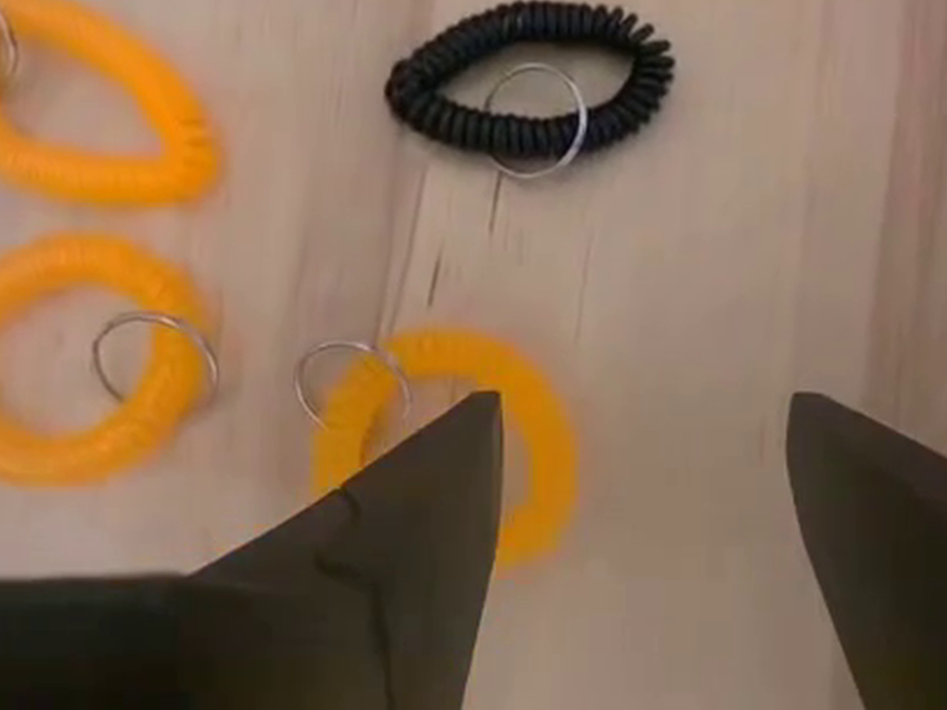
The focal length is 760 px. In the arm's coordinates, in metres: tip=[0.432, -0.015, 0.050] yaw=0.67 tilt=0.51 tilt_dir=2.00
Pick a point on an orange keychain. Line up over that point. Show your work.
Orange keychain: pixel (538, 441)
Where the gripper would land: (594, 416)
Error right in the image ≈ -0.013 m
Error up in the image ≈ -0.005 m
Image right, in the arm's axes = (cos(yaw), sin(yaw)) = (cos(0.67), sin(0.67)) = (0.784, 0.621)
Image up, in the arm's axes = (-sin(yaw), cos(yaw)) = (-0.621, 0.784)
Move = error right × image right + error up × image up = -0.013 × (0.784, 0.621) + (-0.005) × (-0.621, 0.784) = (-0.007, -0.012) m
New position = tip + move = (0.432, -0.015) + (-0.007, -0.012) = (0.425, -0.027) m
Length of the move = √((-0.007)² + (-0.012)²) = 0.014 m
Lined up before moving (within 0.02 m)? 0.014 < 0.02, so yes
